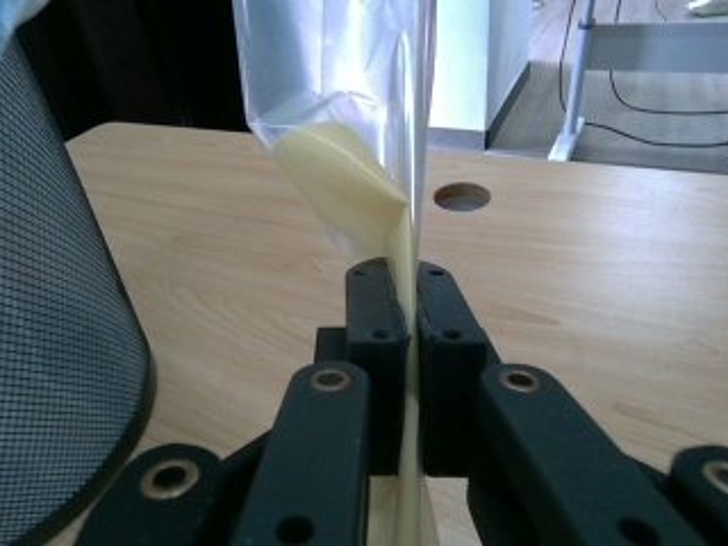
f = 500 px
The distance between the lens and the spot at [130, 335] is 28.9 cm.
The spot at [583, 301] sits 32.4 cm from the camera.
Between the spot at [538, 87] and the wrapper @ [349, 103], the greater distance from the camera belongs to the spot at [538, 87].
